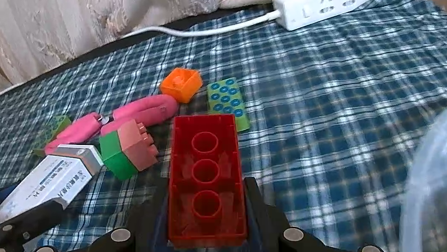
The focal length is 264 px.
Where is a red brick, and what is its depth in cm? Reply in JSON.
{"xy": [206, 179], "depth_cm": 11.3}
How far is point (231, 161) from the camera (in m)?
0.115
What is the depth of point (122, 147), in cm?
20.6
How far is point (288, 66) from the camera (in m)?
0.267
